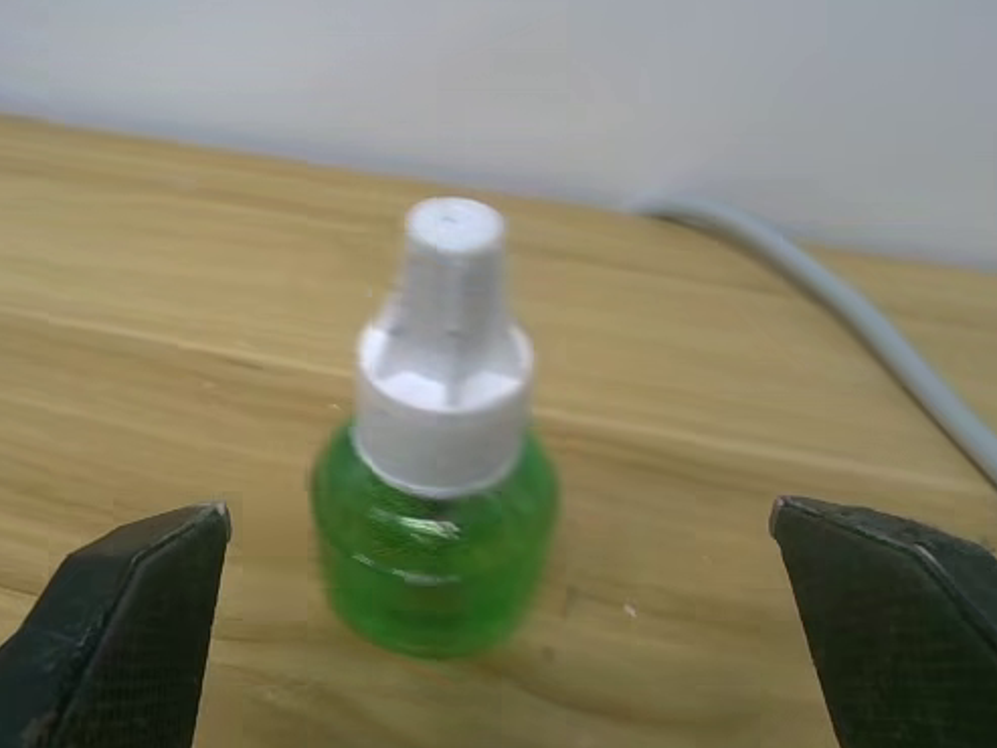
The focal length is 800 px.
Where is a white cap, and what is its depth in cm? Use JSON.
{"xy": [443, 356], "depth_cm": 10.1}
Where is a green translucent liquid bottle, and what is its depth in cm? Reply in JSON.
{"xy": [429, 579], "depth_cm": 12.8}
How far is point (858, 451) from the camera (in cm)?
17.6
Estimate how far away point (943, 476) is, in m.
0.17
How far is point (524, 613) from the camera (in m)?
0.14
